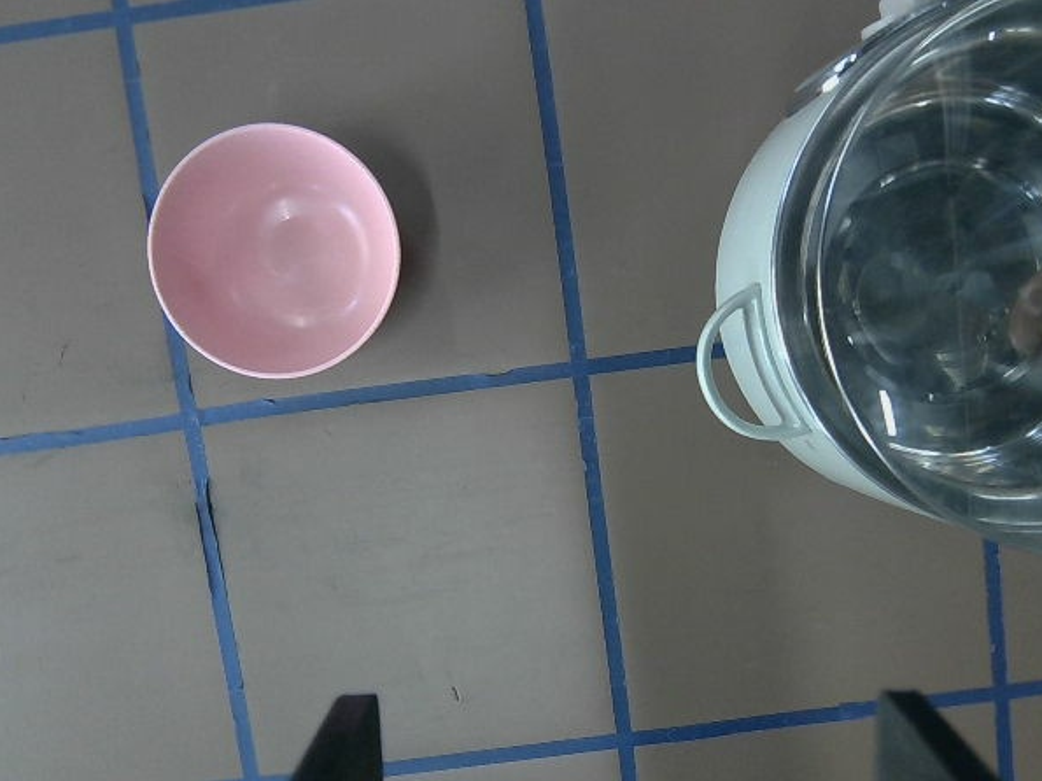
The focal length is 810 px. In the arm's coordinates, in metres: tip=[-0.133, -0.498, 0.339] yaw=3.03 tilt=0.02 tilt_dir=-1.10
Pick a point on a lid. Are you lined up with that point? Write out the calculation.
Lid: pixel (958, 182)
Going straight down, the gripper lands at: (587, 466)
Error right in the picture ≈ 0.201 m
Error up in the picture ≈ 0.159 m
Picture right, in the arm's axes = (cos(yaw), sin(yaw)) = (cos(3.03), sin(3.03)) = (-0.994, 0.111)
Picture up, in the arm's axes = (-sin(yaw), cos(yaw)) = (-0.111, -0.994)
Move = error right * picture right + error up * picture up = 0.201 * (-0.994, 0.111) + 0.159 * (-0.111, -0.994) = (-0.217, -0.136) m
Goal = tip + move = (-0.133, -0.498) + (-0.217, -0.136) = (-0.350, -0.634) m
Distance to move = sqrt((-0.217)^2 + (-0.136)^2) = 0.256 m
Lined up (within 0.02 m)? 0.256 >= 0.02, so no
